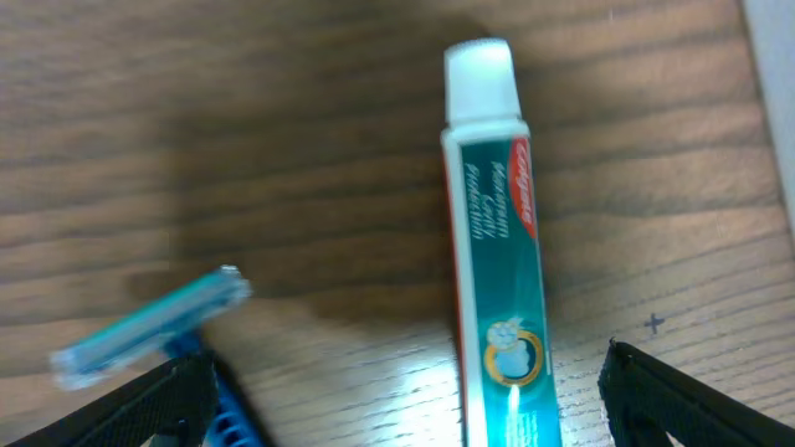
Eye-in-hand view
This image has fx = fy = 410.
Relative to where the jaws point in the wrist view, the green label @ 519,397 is 1.2 cm down.
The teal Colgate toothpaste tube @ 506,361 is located 2.8 cm from the end effector's fingertips.
